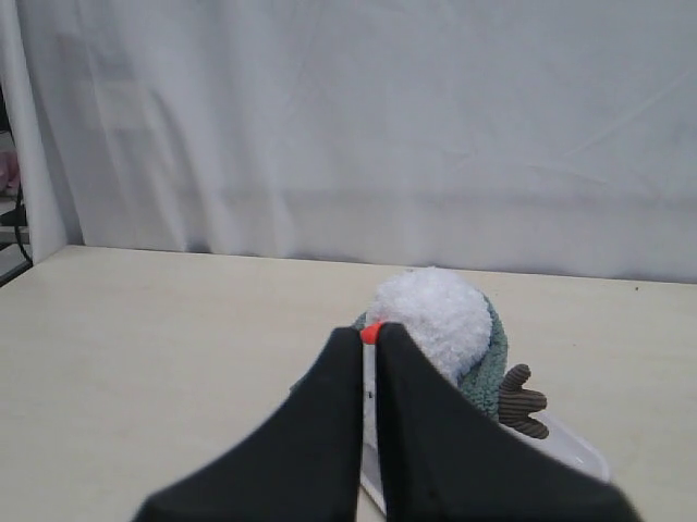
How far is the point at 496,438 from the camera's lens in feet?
0.229

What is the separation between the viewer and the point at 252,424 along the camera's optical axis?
0.562 m

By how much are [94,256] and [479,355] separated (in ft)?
2.494

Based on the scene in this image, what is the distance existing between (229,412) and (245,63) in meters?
0.475

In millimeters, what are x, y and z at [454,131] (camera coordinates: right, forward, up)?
(147, 738, 150)

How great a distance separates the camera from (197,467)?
1.697 feet

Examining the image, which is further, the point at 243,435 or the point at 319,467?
the point at 243,435

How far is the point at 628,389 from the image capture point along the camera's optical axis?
1.884ft

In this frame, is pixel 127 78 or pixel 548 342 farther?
pixel 127 78

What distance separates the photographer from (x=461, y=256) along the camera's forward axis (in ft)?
2.706

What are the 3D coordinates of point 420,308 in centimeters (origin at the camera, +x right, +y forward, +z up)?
(5.7, 41.6, -5.3)

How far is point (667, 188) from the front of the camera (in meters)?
0.705

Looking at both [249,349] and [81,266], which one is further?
[81,266]

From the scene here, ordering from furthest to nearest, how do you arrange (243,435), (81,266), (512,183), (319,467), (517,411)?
(81,266), (512,183), (243,435), (517,411), (319,467)

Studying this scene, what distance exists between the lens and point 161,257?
92.9cm

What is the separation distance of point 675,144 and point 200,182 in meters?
0.679

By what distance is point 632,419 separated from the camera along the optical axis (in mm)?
539

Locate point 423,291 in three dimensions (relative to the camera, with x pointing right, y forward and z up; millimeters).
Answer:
(60, 427, -41)

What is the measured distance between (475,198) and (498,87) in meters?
0.158

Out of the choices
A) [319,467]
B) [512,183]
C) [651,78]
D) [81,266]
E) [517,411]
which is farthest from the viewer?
[81,266]

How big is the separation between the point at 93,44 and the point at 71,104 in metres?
0.114

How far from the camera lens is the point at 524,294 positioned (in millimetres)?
754

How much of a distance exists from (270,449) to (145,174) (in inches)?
35.29
